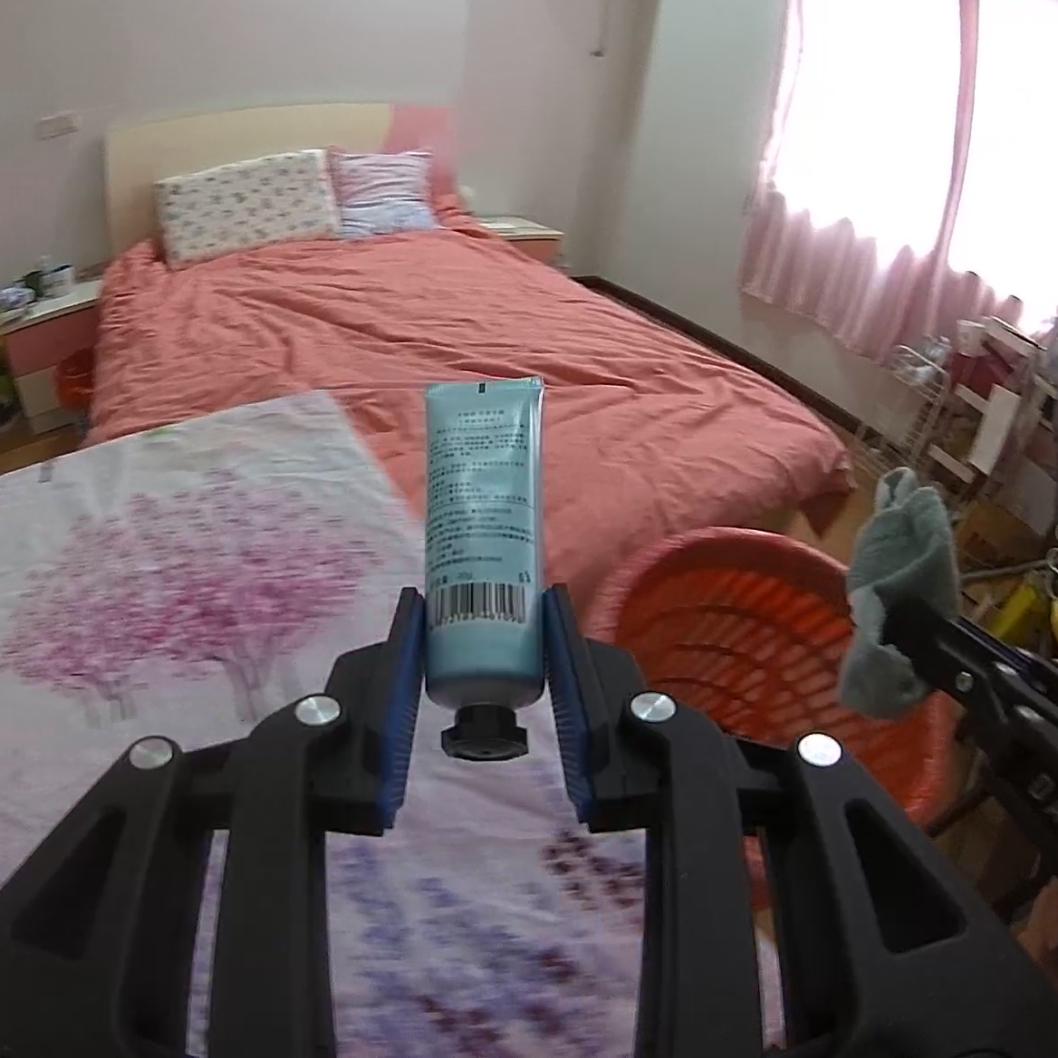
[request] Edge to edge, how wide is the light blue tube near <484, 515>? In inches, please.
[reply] My estimate is 1.1 inches.
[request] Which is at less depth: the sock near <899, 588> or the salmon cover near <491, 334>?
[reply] The sock is in front.
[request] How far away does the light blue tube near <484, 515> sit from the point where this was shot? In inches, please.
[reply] 5.2 inches or so.
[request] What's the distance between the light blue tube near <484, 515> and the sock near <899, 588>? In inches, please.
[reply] 5.1 inches
